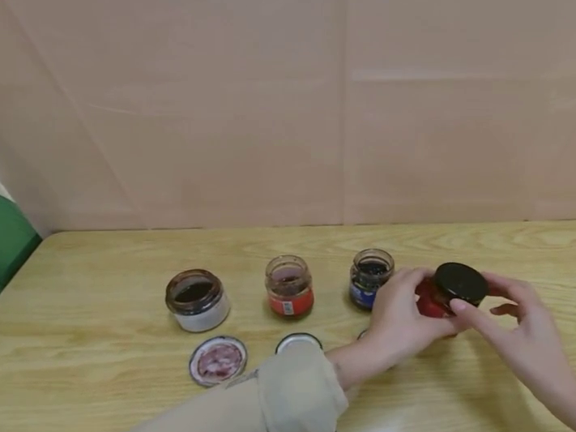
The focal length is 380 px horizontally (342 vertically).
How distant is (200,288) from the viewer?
520mm

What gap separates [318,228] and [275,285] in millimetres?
201

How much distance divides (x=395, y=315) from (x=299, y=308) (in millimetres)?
152

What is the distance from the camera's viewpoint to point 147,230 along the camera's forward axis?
666 millimetres

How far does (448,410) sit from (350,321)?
0.515 ft

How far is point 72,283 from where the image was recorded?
59.4cm

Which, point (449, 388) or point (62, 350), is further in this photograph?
point (62, 350)

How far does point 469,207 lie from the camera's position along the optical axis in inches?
23.06

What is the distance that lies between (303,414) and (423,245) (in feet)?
1.211

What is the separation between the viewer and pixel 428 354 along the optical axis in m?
0.444

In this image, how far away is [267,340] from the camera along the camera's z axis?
477 mm

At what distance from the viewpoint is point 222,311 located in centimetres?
50.8

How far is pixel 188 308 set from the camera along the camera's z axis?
1.574 feet

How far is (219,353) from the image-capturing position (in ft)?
1.566

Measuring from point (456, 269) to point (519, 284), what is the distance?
6.3 centimetres

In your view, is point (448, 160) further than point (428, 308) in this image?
Yes

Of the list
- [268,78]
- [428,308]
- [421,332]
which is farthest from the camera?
[268,78]

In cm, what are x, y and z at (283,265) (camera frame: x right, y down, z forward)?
(-0.5, 6.7, 47.0)

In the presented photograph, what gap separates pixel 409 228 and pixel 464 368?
26.0 cm

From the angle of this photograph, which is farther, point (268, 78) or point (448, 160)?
point (448, 160)

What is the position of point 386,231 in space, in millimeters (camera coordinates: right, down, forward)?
(161, 29, 616)

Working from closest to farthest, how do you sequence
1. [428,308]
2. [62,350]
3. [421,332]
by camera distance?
[421,332] → [428,308] → [62,350]

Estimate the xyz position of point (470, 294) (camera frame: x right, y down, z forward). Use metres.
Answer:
(0.191, 0.092, 0.382)
